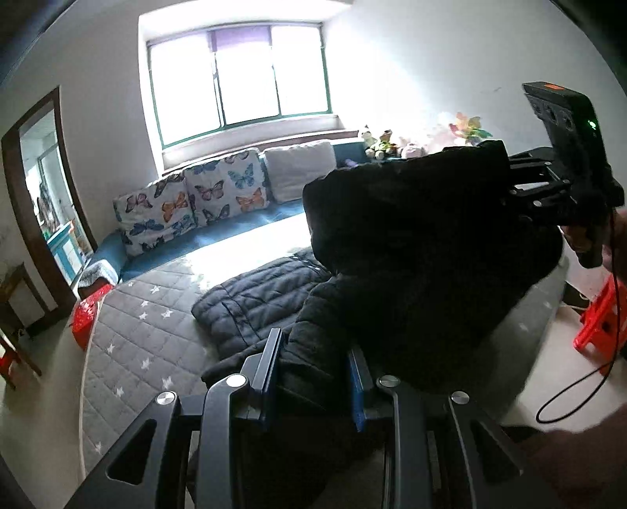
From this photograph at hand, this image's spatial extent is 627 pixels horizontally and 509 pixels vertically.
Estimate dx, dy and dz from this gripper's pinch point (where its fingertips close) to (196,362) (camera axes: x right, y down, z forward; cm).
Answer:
(-18.7, 10.9, 20.0)

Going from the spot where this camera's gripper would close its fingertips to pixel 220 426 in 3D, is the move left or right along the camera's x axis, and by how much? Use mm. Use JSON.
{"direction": "left", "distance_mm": 27}

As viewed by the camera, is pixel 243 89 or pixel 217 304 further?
pixel 243 89

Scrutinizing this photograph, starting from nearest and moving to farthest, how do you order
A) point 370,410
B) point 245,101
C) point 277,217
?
point 370,410 → point 277,217 → point 245,101

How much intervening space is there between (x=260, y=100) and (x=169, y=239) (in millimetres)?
1910

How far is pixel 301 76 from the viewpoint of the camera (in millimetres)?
2255

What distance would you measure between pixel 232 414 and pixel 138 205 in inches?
76.03

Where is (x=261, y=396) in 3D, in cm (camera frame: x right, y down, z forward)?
(-1.9, 4.3, 7.4)

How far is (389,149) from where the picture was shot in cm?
196.5

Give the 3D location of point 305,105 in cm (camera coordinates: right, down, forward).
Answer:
(-10.9, -207.6, 248.2)

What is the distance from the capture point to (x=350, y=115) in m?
2.396

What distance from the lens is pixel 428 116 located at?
1542mm

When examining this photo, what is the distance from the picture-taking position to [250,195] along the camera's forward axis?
1756 millimetres

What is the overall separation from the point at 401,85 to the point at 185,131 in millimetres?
2212

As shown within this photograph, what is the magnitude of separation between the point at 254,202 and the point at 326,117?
1.660 metres

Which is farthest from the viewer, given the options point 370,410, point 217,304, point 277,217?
point 277,217

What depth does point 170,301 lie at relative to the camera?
45.6cm

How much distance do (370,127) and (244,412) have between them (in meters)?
2.746

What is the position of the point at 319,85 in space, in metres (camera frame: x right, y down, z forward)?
(0.069, -2.393, 2.419)

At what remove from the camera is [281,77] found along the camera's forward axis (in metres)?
2.157

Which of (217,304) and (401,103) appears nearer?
(217,304)

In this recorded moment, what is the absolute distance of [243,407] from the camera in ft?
0.228

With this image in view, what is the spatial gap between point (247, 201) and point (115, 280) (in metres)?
1.125

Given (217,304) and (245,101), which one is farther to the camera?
(245,101)

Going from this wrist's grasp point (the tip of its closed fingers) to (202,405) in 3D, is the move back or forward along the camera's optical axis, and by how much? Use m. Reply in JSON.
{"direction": "back", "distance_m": 0.063}

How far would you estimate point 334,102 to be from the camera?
2.515 meters

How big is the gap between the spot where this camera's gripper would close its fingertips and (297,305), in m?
0.235
